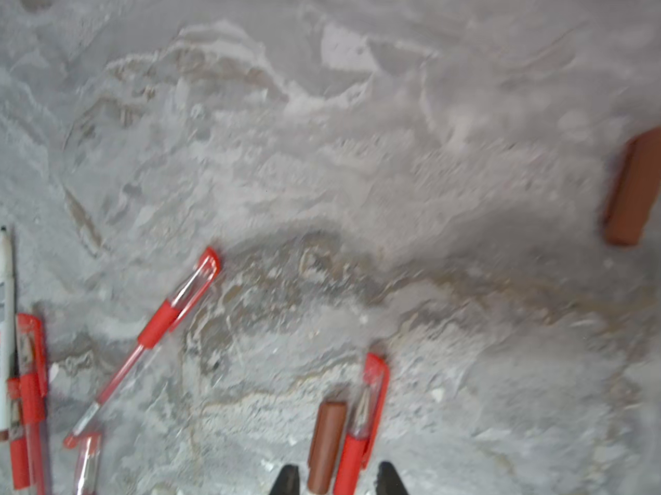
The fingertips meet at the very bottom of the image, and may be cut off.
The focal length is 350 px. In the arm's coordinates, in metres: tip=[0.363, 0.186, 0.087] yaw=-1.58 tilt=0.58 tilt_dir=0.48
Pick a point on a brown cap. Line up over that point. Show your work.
Brown cap: at (330, 423)
Going straight down, the gripper lands at: (387, 407)
Error right in the image ~ -0.026 m
Error up in the image ~ -0.007 m
Image right, in the arm's axes = (cos(yaw), sin(yaw)) = (cos(-1.58), sin(-1.58)) = (-0.009, -1.000)
Image up, in the arm's axes = (-sin(yaw), cos(yaw)) = (1.000, -0.009)
Move = error right * image right + error up * image up = -0.026 * (-0.009, -1.000) + (-0.007) * (1.000, -0.009) = (-0.007, 0.026) m
Target = tip + move = (0.363, 0.186) + (-0.007, 0.026) = (0.356, 0.212) m
Distance to move = sqrt((-0.007)**2 + 0.026**2) = 0.027 m
Already lined up (within 0.02 m)? 0.027 >= 0.02, so no
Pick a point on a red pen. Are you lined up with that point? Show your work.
Red pen: at (181, 301)
Going straight down, the gripper lands at: (387, 407)
Error right in the image ~ -0.114 m
Error up in the image ~ 0.046 m
Image right, in the arm's axes = (cos(yaw), sin(yaw)) = (cos(-1.58), sin(-1.58)) = (-0.009, -1.000)
Image up, in the arm's axes = (-sin(yaw), cos(yaw)) = (1.000, -0.009)
Move = error right * image right + error up * image up = -0.114 * (-0.009, -1.000) + 0.046 * (1.000, -0.009) = (0.047, 0.114) m
Target = tip + move = (0.363, 0.186) + (0.047, 0.114) = (0.410, 0.300) m
Distance to move = sqrt(0.047**2 + 0.114**2) = 0.123 m
Lined up (within 0.02 m)? 0.123 >= 0.02, so no
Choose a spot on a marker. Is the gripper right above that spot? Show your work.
Marker: at (4, 325)
Going straight down, the gripper lands at: (387, 407)
Error right in the image ~ -0.257 m
Error up in the image ~ 0.030 m
Image right, in the arm's axes = (cos(yaw), sin(yaw)) = (cos(-1.58), sin(-1.58)) = (-0.009, -1.000)
Image up, in the arm's axes = (-sin(yaw), cos(yaw)) = (1.000, -0.009)
Move = error right * image right + error up * image up = -0.257 * (-0.009, -1.000) + 0.030 * (1.000, -0.009) = (0.032, 0.257) m
Target = tip + move = (0.363, 0.186) + (0.032, 0.257) = (0.395, 0.443) m
Distance to move = sqrt(0.032**2 + 0.257**2) = 0.259 m
Lined up (within 0.02 m)? 0.259 >= 0.02, so no
